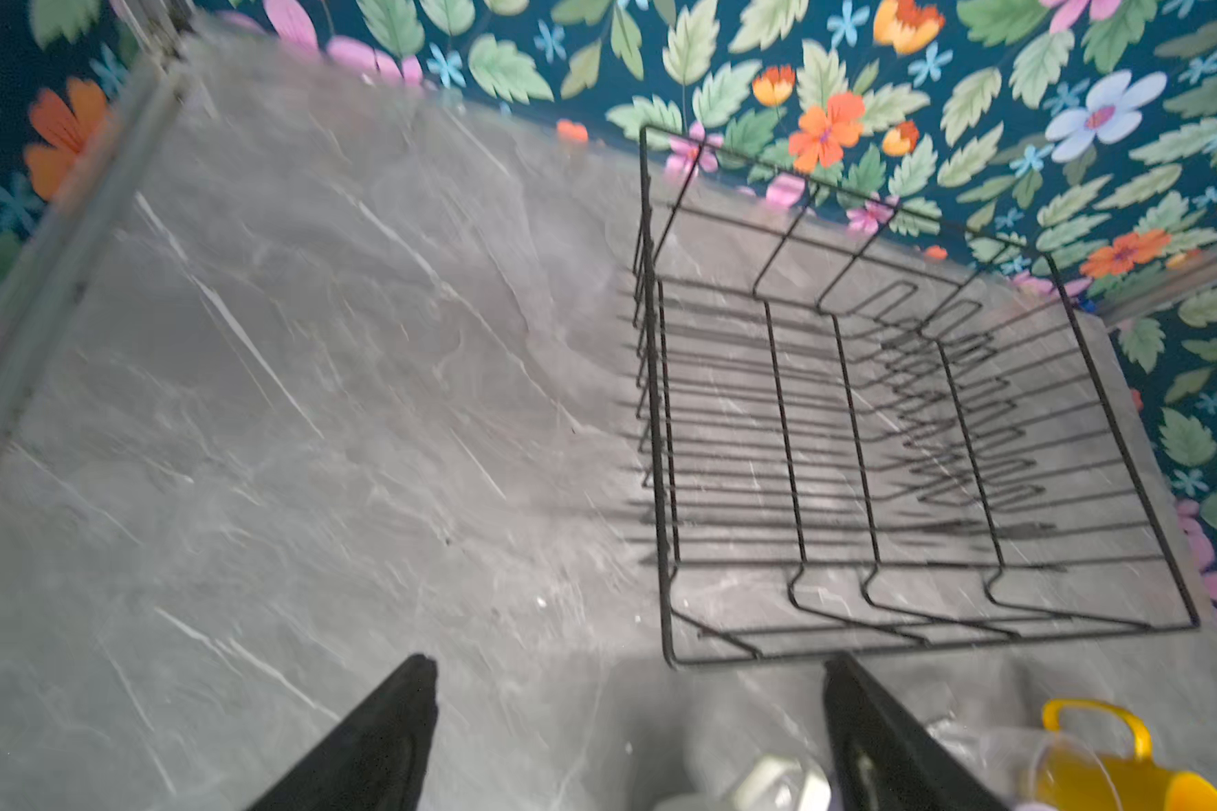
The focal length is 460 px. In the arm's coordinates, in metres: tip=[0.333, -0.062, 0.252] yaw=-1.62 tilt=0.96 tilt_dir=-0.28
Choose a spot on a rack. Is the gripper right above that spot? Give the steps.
Rack: at (891, 482)
Spot straight below the gripper: (514, 669)
Gap right in the picture ≈ 0.342 m
Gap up in the picture ≈ 0.148 m
Picture right, in the arm's axes = (cos(yaw), sin(yaw)) = (cos(-1.62), sin(-1.62)) = (-0.049, -0.999)
Picture up, in the arm's axes = (-sin(yaw), cos(yaw)) = (0.999, -0.049)
Move = gap right · picture right + gap up · picture up = 0.342 · (-0.049, -0.999) + 0.148 · (0.999, -0.049) = (0.131, -0.349) m
New position = tip + move = (0.333, -0.062) + (0.131, -0.349) = (0.464, -0.411) m
Length of the move = √(0.131² + (-0.349)²) = 0.373 m
Lined up (within 0.02 m)? 0.373 ≥ 0.02, so no
